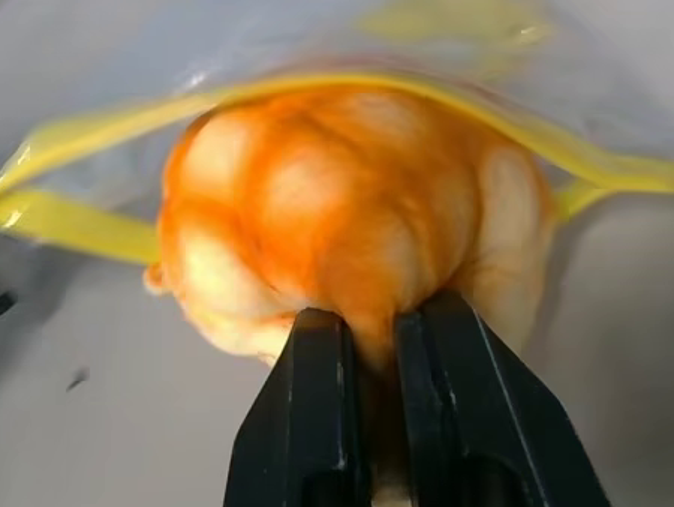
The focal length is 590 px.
Query: At what distance from the camera does the spot at pixel (349,119) appear? I need it in cm. Leave out the unit.
Result: 9.1
Query: distance the orange snack at pixel (354,239) and the spot at pixel (512,249)
I need it in cm. Leave out the unit.
Result: 3.3
Query: Depth to the orange snack at pixel (354,239), please. I need it in cm. Leave out the unit.
Result: 8.0
Query: I want to know how far the spot at pixel (349,119) is from the spot at pixel (379,303). I need it in cm. Leave out the unit.
Result: 3.0
Query: I'm wondering how far the spot at pixel (309,243) is from the spot at pixel (405,89). I need it in cm. Leave out the unit.
Result: 3.2
Query: Work out how far the spot at pixel (530,455) is from the camera's viewpoint. I need it in cm. Leave out the unit.
Result: 6.0
